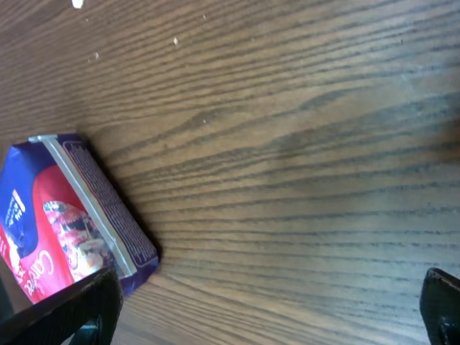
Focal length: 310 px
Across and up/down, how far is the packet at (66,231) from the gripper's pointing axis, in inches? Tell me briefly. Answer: Shift 5.2 inches to the left and 1.9 inches down.
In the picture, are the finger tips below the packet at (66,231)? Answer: Yes.
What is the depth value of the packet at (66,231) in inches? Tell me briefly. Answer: I'd say 7.9 inches.
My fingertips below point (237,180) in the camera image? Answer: Yes.
